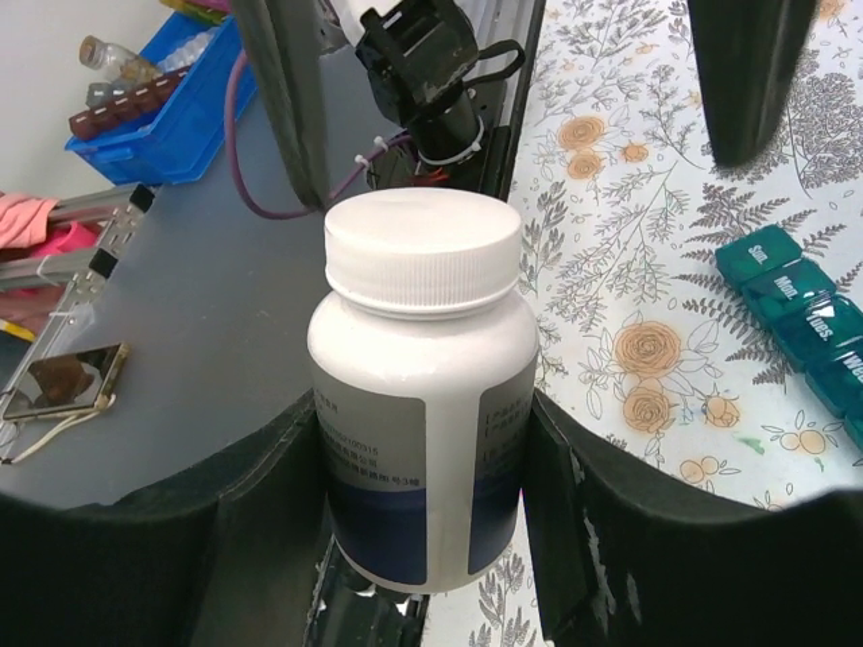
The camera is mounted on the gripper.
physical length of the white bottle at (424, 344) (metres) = 0.09
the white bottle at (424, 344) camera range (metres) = 0.10
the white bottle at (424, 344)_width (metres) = 0.05
